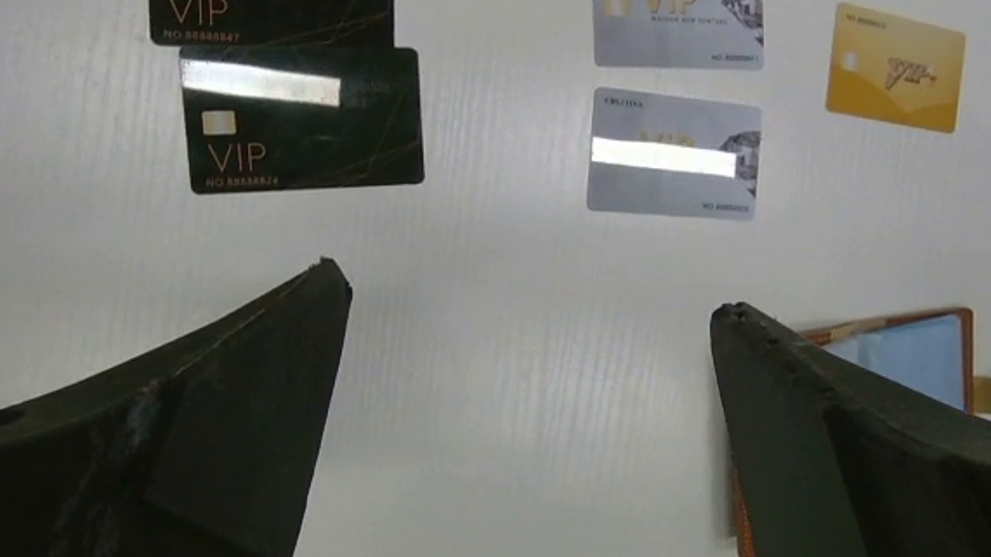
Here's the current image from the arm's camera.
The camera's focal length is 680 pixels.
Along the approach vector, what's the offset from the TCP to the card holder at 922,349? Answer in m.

0.096

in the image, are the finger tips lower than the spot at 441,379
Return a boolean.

False

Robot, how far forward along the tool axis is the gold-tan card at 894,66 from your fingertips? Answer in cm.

20.5

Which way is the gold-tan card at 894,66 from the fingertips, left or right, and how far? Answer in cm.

right 18.1

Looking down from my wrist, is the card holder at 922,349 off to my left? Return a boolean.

False

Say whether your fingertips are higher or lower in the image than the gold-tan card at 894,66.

Lower

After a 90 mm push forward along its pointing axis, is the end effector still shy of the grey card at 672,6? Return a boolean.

True

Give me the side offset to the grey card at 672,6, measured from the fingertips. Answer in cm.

right 5.9

